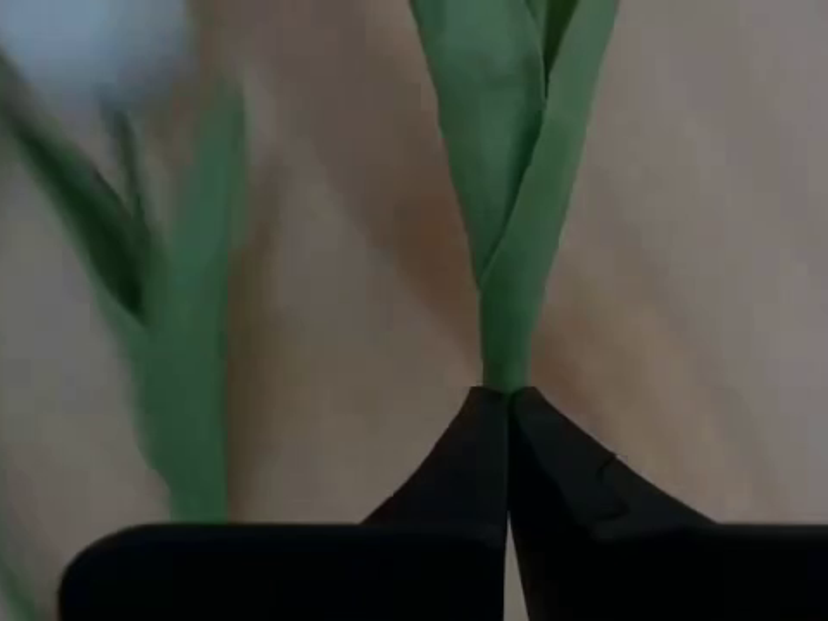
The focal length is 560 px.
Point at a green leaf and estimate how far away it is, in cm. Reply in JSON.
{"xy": [181, 413], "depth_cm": 13.4}
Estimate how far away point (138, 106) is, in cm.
12.9
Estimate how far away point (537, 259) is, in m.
0.12
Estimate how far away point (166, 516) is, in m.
0.14
